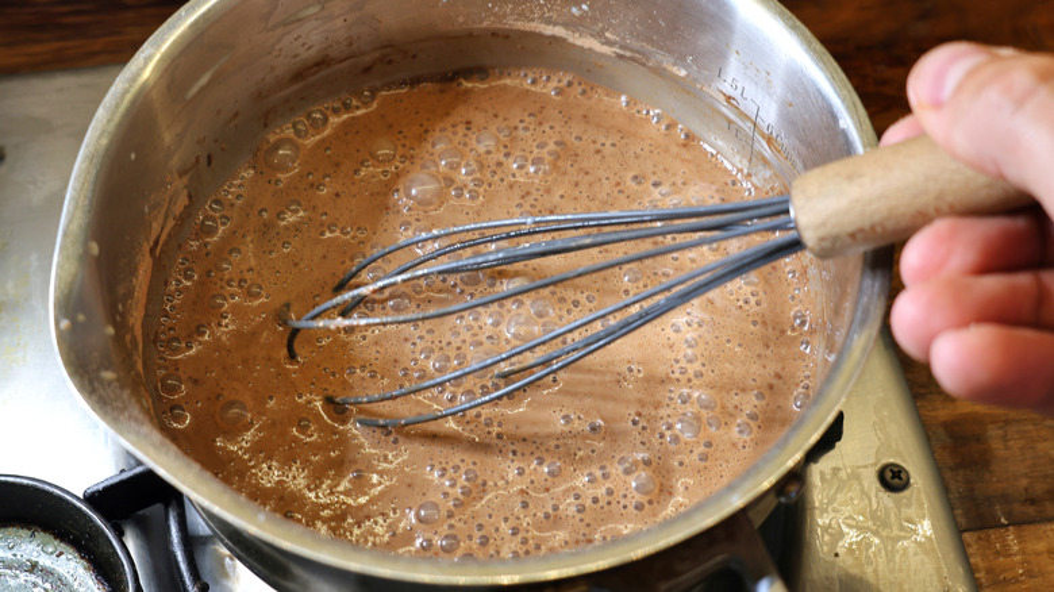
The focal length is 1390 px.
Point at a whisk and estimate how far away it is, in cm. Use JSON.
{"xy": [789, 218], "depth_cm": 37.1}
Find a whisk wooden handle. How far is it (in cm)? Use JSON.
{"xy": [891, 196], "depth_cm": 33.4}
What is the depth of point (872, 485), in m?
0.454
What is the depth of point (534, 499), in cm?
41.9
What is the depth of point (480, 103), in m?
0.512
